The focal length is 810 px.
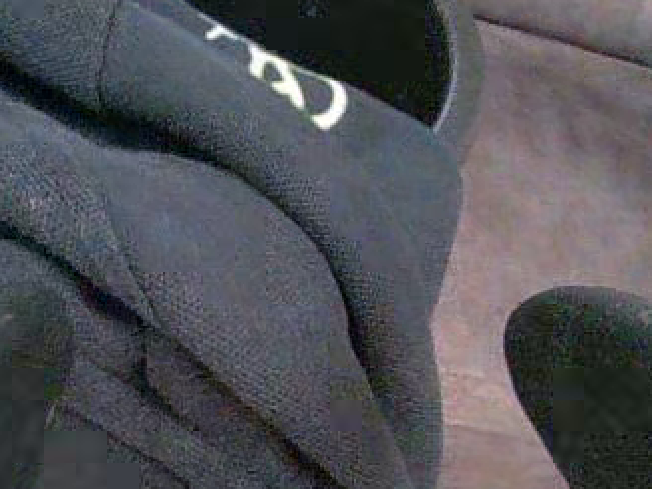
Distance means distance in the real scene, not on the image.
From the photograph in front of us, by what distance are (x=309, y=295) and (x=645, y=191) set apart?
2.371 feet

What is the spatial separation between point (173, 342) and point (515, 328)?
49 millimetres

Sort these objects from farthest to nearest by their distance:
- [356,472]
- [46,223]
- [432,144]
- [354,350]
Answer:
[432,144] > [354,350] > [356,472] > [46,223]

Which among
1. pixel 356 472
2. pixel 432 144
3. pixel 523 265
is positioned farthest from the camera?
pixel 523 265

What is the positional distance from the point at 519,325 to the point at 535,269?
0.594m

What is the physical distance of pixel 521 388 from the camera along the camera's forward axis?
11.0 centimetres

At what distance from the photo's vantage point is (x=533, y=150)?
0.787m

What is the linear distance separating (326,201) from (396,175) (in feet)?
0.126

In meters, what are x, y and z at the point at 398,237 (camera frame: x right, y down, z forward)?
(0.012, -0.001, 0.142)

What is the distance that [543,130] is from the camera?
81.8cm

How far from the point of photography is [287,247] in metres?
0.140

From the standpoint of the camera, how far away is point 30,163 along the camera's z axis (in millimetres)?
110

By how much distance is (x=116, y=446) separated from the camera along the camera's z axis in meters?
0.116

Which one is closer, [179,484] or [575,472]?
[575,472]

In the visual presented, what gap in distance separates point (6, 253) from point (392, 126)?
0.106 m

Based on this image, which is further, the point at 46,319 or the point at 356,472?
the point at 356,472

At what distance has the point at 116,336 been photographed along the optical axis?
0.389ft

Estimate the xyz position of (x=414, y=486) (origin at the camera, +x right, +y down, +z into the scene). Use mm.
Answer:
(17, 46, 152)

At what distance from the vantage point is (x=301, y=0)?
354mm

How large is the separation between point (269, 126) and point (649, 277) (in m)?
0.640

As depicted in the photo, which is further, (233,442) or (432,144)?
(432,144)

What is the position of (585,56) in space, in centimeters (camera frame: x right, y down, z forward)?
(28.3, -20.6, 97.7)

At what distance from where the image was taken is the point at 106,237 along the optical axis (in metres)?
0.113
